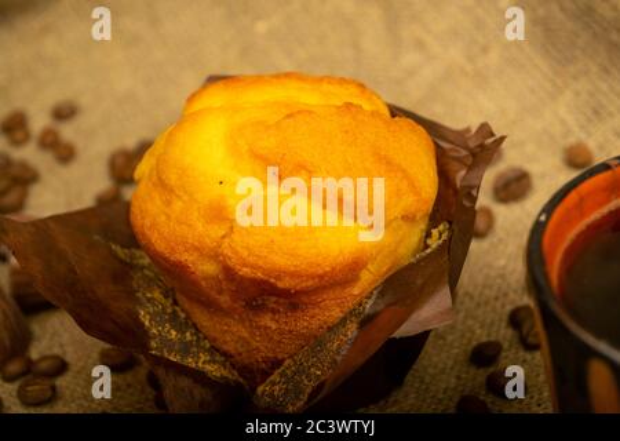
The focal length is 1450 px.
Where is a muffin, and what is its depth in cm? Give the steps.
Position in the image: (280, 252)
Edges: (178, 296), (401, 117)
Size in the image = √((401 − 178)² + (296 − 117)²) = 286 px
True size ≈ 6.8 cm
Distance from the camera = focal length × true size / size in the image = 1450 × 6.8 / 286 = 34.5 cm
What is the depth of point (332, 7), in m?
0.47
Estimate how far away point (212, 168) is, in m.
0.34
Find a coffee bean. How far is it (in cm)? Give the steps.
Position in the image: (511, 185)
Edges: (495, 195), (528, 174)
Size in the image = √((528 − 495)² + (195 − 174)²) = 39 px
True size ≈ 1.1 cm
Distance from the camera = focal length × true size / size in the image = 1450 × 1.1 / 39 = 40.9 cm
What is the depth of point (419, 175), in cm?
34.6
